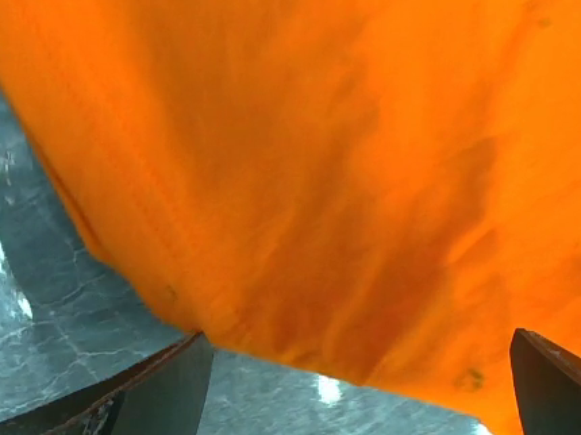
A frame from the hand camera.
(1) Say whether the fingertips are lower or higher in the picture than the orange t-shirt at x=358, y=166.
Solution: lower
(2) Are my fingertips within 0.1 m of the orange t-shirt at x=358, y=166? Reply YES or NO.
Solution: YES
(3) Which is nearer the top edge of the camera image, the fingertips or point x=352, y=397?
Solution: the fingertips
